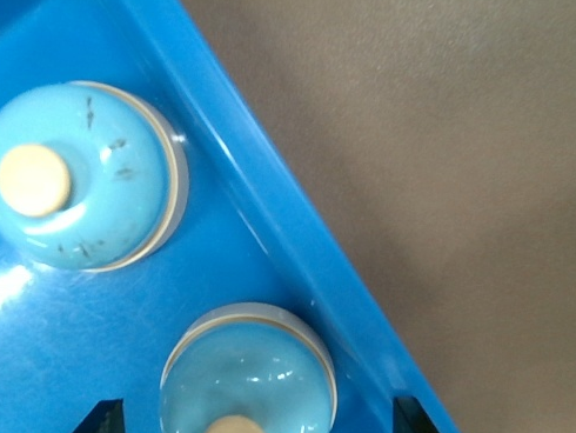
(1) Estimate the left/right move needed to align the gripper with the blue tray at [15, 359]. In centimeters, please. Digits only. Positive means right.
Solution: -9.6
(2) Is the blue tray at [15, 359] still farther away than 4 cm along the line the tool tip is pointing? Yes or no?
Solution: no
